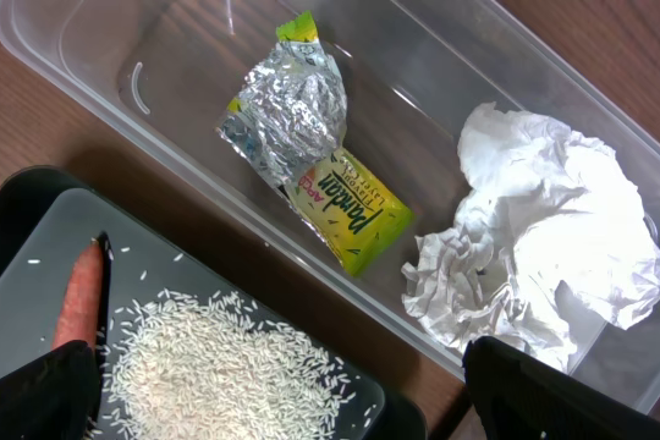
Q: Approach-axis distance from fingertips to the paper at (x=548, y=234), please. I need it in cm. Use a full sentence.
A: Depth-wise, along the approach, the paper lies in front of the fingers by 11.2 centimeters.
Q: Identify whether the paper is left or right of the gripper in the image. Use a full sentence.
A: The paper is positioned to the gripper's right.
